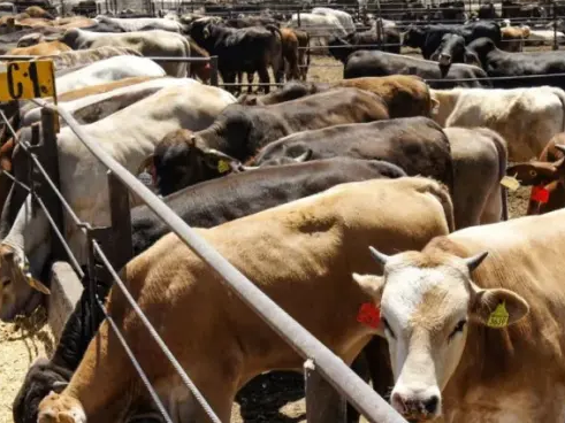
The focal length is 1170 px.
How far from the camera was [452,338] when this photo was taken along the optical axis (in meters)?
4.32

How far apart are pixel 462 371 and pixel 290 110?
5904 millimetres

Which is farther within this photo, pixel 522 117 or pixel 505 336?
pixel 522 117

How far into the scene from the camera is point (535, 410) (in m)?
4.63

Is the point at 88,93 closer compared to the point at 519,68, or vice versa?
the point at 88,93

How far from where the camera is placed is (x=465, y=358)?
4.56 metres

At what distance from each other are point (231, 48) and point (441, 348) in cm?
2285

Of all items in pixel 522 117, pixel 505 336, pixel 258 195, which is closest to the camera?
pixel 505 336

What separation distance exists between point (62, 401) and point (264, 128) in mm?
5298

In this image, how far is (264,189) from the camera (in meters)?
6.67

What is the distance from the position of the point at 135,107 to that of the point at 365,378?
442cm

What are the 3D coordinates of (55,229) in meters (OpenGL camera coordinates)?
(-1.37, -0.11, -7.19)

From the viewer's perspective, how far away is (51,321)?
7.43 meters

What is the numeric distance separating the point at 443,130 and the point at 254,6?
39999 mm

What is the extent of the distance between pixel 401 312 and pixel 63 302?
3.10 metres

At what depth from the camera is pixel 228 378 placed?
5154 millimetres

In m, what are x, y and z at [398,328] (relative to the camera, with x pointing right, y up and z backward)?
(0.42, -0.43, -4.26)

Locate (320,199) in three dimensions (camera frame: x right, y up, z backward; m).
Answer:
(0.18, 0.06, -5.71)

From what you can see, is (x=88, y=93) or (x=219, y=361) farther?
(x=88, y=93)

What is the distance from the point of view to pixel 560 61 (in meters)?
18.5

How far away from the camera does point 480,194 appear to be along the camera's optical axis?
9492 millimetres

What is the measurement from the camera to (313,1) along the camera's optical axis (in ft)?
193

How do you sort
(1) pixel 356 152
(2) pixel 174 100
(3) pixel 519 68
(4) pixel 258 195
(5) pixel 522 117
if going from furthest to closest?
(3) pixel 519 68, (5) pixel 522 117, (2) pixel 174 100, (1) pixel 356 152, (4) pixel 258 195
